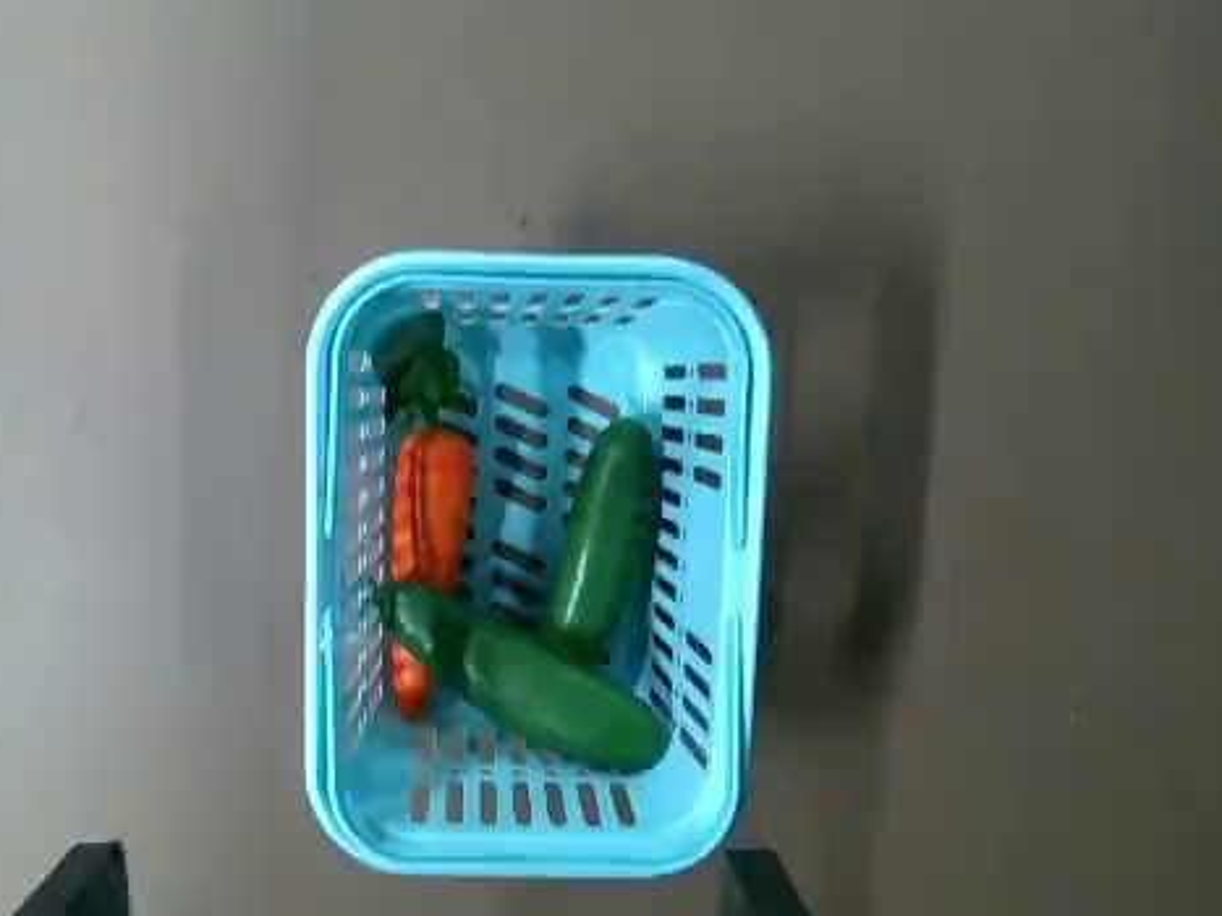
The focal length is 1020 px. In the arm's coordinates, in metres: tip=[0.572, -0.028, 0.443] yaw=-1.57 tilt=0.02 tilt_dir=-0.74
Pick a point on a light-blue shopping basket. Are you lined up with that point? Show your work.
Light-blue shopping basket: pixel (338, 577)
Going straight down, the gripper lands at: (464, 526)
Error right in the image ≈ -0.055 m
Error up in the image ≈ -0.008 m
Image right, in the arm's axes = (cos(yaw), sin(yaw)) = (cos(-1.57), sin(-1.57)) = (0.001, -1.000)
Image up, in the arm's axes = (-sin(yaw), cos(yaw)) = (1.000, 0.001)
Move = error right × image right + error up × image up = -0.055 × (0.001, -1.000) + (-0.008) × (1.000, 0.001) = (-0.008, 0.055) m
New position = tip + move = (0.572, -0.028) + (-0.008, 0.055) = (0.564, 0.027) m
Distance to move = √((-0.008)² + 0.055²) = 0.056 m
Lined up (within 0.02 m)? 0.056 ≥ 0.02, so no
